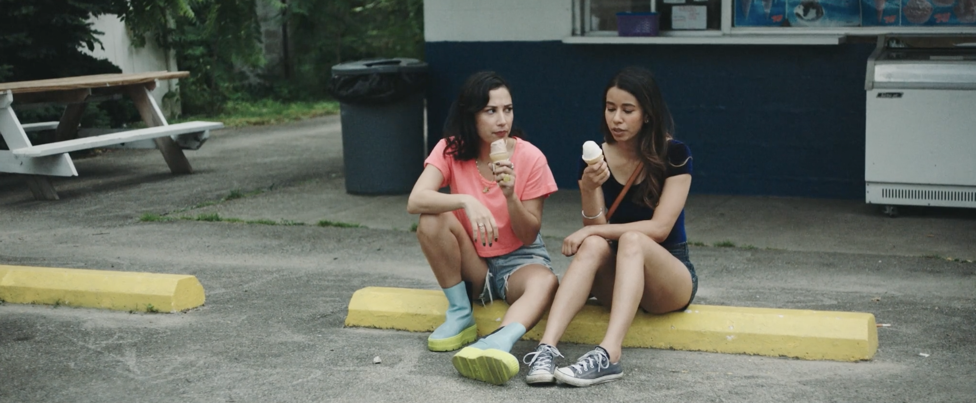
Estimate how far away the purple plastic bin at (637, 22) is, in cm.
870.3
